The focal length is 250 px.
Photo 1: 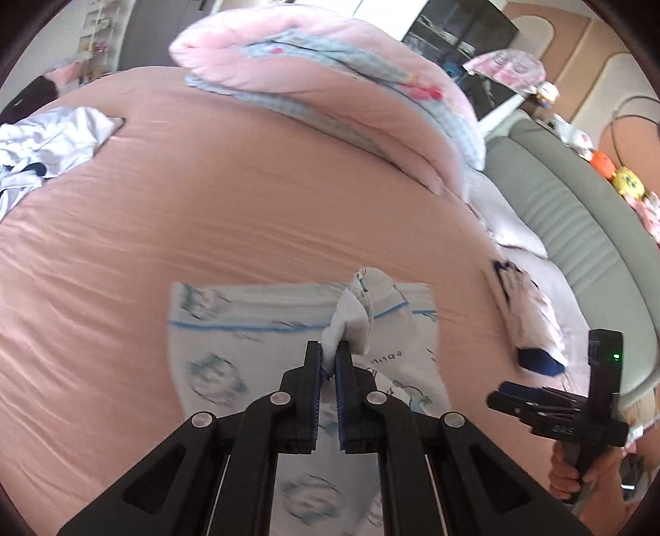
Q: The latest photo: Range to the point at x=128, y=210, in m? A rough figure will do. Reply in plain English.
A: 0.22 m or so.
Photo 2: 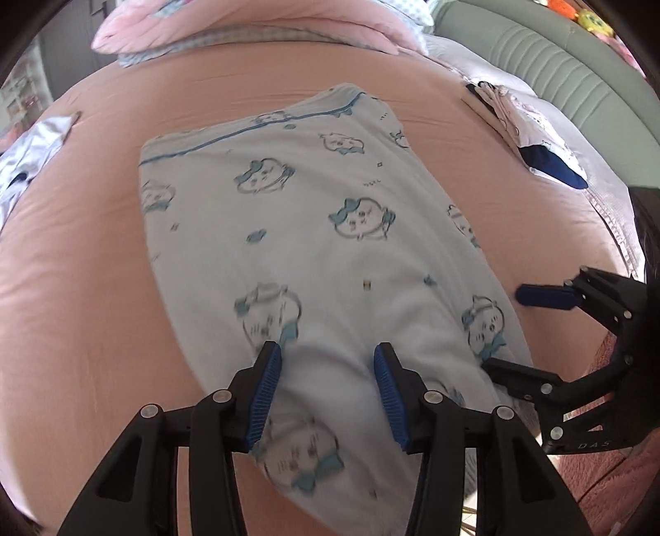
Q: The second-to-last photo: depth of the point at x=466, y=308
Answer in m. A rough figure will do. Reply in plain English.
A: Its depth is about 0.37 m.
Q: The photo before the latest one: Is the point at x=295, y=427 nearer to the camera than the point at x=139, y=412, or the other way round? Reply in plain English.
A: The point at x=295, y=427 is the nearer one.
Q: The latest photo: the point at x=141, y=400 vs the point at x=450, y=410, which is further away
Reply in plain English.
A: The more distant is the point at x=141, y=400.
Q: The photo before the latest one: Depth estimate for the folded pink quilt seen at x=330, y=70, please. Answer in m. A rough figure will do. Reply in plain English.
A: Its depth is about 0.44 m.
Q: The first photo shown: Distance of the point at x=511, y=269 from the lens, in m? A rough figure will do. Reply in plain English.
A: It's roughly 0.41 m from the lens.
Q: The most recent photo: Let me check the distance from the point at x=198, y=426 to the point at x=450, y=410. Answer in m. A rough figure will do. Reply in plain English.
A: Roughly 0.08 m in a straight line.
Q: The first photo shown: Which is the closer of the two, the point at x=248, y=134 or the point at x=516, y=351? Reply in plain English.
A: The point at x=516, y=351 is nearer.
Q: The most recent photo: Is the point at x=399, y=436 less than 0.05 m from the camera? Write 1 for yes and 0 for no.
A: 0
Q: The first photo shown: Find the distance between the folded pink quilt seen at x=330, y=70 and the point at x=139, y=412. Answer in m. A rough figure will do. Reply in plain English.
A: That's roughly 0.68 m.
